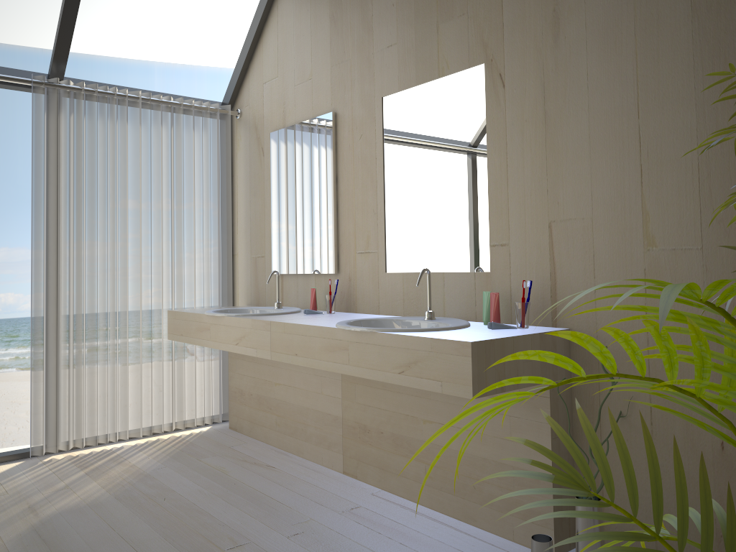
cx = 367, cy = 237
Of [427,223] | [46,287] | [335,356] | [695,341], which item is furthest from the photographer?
[46,287]

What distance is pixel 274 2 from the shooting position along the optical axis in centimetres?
395

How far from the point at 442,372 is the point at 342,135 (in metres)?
1.69

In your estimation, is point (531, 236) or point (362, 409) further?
point (362, 409)

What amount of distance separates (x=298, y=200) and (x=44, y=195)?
139cm

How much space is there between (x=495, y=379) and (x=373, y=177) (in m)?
1.43

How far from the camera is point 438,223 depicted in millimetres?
2830

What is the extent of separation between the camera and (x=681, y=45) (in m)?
2.01

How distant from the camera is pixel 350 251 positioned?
3314 mm

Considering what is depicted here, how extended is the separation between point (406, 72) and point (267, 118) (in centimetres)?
129

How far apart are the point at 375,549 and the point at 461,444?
513 mm

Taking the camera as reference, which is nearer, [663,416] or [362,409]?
[663,416]

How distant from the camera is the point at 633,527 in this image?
82.9 inches

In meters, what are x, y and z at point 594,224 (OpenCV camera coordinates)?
(0.80, -0.05, 2.23)

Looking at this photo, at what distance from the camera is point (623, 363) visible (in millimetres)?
2141

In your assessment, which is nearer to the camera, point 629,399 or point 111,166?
point 629,399

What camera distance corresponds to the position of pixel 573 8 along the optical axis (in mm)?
2309

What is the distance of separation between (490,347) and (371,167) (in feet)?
4.64

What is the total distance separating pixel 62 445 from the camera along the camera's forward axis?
138 inches

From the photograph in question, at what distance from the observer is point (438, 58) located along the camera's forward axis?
2.84m

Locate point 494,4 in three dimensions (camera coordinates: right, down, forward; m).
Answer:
(0.52, -0.95, 2.59)

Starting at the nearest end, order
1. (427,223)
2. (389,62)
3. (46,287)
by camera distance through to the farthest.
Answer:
(427,223) → (389,62) → (46,287)

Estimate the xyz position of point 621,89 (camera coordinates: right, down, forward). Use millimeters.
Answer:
(861, -504, 2162)
